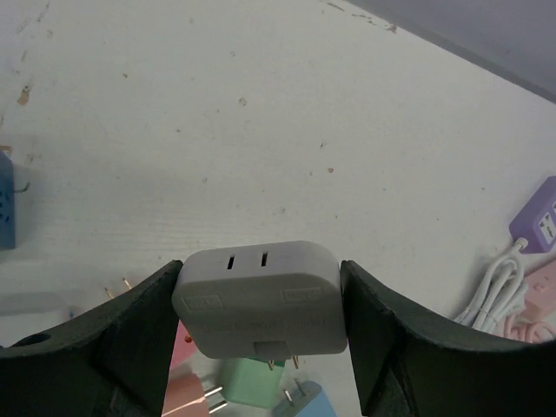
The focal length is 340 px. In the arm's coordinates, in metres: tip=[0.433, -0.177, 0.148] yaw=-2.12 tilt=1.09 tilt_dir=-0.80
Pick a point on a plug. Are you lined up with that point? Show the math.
Plug: pixel (260, 299)
Spot straight below the gripper: (264, 267)
Offset right in the picture: about -0.012 m
Offset up in the picture: about -0.012 m
Picture right, in the arm's axes = (cos(yaw), sin(yaw)) = (cos(-2.12), sin(-2.12)) = (-0.522, -0.853)
Picture up, in the arm's axes = (-sin(yaw), cos(yaw)) = (0.853, -0.522)
Move = offset right * picture right + offset up * picture up = -0.012 * (-0.522, -0.853) + (-0.012) * (0.853, -0.522) = (-0.004, 0.017) m
New position = tip + move = (0.433, -0.177) + (-0.004, 0.017) = (0.429, -0.160) m
Distance to move = sqrt((-0.004)^2 + 0.017^2) = 0.017 m
Lined up (within 0.02 m)? 0.017 < 0.02, so yes
